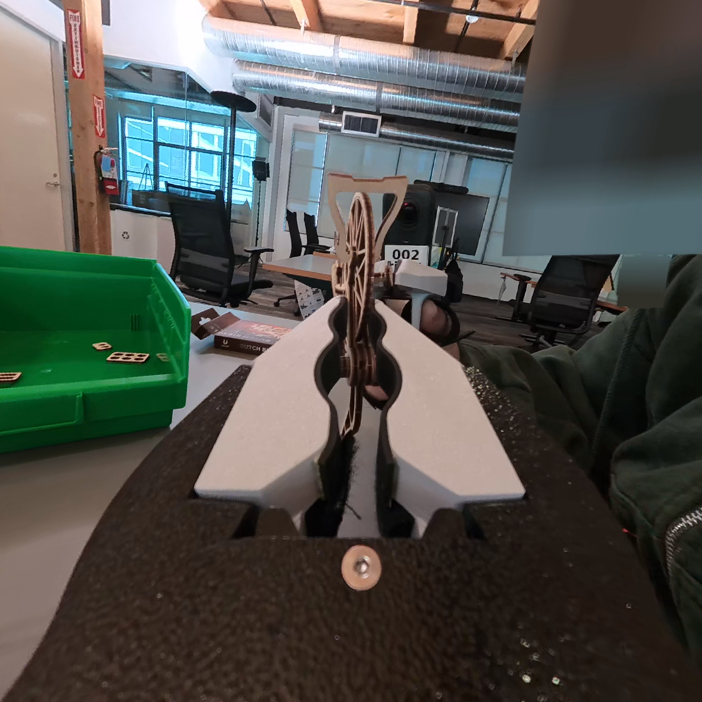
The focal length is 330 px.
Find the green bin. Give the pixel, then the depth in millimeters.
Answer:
(67, 351), 387 millimeters

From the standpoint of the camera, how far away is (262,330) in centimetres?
51.1

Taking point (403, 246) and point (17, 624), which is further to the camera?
point (403, 246)

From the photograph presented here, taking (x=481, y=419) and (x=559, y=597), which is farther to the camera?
(x=481, y=419)

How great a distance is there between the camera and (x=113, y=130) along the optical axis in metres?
4.721

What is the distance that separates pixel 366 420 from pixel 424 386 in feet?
0.873

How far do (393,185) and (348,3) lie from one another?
215.72 inches

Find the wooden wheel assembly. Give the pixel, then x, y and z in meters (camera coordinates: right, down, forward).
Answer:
(357, 278), at (0.003, -0.029, 0.132)

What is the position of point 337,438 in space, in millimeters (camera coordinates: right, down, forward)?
(-3, 20, 76)

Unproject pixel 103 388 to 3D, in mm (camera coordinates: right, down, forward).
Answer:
(-168, 26, 234)

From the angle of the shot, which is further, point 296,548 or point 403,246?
point 403,246

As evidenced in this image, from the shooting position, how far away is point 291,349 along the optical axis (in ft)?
0.336

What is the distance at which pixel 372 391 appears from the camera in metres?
0.242

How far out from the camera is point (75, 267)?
424mm

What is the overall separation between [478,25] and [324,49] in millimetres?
1855

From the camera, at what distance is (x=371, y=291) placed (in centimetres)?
12.6

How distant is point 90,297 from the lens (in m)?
0.440

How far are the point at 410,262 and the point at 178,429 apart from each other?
0.137 meters

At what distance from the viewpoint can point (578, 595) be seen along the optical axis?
0.167ft
